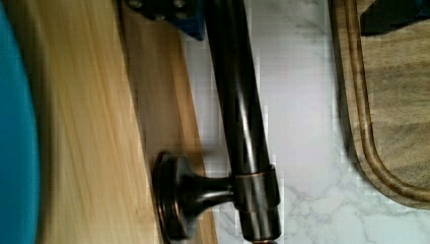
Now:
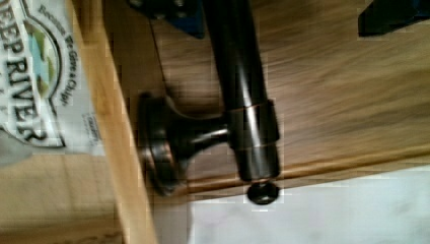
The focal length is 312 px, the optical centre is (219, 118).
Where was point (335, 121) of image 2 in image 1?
out of view
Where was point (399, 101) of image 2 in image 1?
out of view
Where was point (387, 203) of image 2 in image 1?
out of view
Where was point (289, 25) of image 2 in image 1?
out of view
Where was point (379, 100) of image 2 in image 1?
out of view
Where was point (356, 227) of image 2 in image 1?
out of view
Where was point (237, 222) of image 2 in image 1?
out of view
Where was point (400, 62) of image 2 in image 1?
out of view
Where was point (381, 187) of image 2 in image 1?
out of view
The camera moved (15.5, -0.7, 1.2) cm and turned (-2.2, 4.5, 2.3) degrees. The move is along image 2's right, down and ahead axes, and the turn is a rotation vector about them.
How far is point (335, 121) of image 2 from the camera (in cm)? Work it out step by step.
Same point in image 1: out of view, so can't triangulate
Estimated depth: about 21.6 cm
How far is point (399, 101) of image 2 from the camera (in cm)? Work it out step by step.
Same point in image 1: out of view, so can't triangulate
Estimated depth: about 21.3 cm
